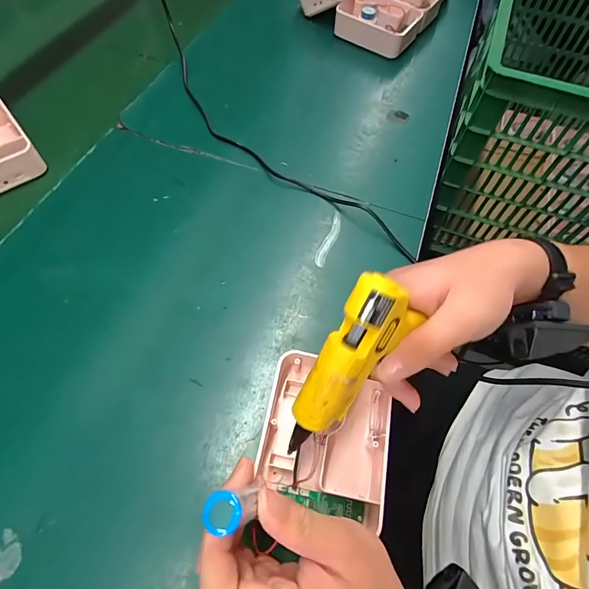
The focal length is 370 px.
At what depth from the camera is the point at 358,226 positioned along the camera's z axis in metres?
0.451

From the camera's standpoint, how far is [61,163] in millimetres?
643

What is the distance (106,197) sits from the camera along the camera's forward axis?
1.446 ft

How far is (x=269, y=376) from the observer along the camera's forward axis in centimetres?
35.4

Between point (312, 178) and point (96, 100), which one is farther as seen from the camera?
point (96, 100)

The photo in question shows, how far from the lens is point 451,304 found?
0.251m

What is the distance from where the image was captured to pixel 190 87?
21.40 inches

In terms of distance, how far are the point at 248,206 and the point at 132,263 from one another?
14.9 cm

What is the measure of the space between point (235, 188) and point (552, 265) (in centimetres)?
34.7

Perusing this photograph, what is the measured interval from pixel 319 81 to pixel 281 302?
37.9 cm

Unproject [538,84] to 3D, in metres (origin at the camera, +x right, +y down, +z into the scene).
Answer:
(0.322, -0.278, 0.470)

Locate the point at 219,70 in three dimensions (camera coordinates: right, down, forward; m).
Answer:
(-0.112, -0.336, 0.540)

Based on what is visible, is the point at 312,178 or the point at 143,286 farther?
the point at 312,178

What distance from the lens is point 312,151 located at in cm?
50.2

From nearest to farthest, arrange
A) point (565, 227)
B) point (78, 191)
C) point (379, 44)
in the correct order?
point (78, 191) → point (379, 44) → point (565, 227)

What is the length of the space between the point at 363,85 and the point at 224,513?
1.951 feet

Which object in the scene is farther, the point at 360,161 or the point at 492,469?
the point at 360,161

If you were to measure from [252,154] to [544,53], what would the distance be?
0.805 m

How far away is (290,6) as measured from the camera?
660 mm

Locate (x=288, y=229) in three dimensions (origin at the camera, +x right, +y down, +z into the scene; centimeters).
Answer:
(-0.8, -7.8, 43.9)

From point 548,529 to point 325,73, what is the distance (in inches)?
24.60

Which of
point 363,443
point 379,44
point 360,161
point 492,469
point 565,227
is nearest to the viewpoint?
point 363,443

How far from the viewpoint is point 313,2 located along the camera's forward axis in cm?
62.5
